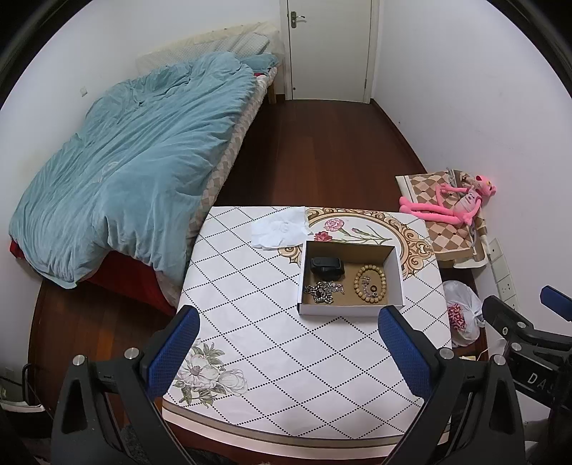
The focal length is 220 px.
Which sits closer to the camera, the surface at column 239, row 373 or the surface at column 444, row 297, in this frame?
surface at column 239, row 373

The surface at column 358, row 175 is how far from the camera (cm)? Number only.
126.8

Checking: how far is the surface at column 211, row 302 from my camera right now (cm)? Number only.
41.0

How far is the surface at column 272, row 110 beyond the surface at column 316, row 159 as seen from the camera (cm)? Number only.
50.2

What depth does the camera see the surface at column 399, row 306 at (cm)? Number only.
32.0

